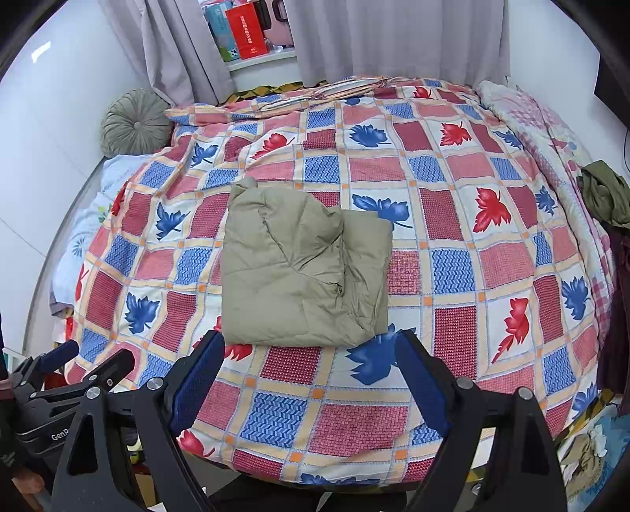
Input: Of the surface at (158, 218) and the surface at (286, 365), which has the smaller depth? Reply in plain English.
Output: The surface at (286, 365) sits closer.
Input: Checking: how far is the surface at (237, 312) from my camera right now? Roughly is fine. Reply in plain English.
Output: I'd say 15in.
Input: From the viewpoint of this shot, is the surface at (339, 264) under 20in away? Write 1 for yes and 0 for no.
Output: 1
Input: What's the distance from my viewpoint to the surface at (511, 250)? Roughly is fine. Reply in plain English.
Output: Its depth is about 16in.
